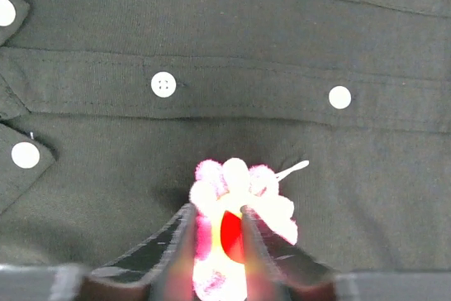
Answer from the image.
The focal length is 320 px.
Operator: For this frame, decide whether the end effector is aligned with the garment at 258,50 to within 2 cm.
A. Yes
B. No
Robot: B
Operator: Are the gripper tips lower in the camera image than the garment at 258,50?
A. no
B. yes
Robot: B
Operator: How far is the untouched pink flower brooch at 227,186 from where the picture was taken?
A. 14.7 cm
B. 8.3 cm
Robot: A
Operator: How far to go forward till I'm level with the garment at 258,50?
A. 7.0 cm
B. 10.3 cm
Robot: A
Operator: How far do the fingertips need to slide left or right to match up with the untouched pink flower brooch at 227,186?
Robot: right by 0.4 cm
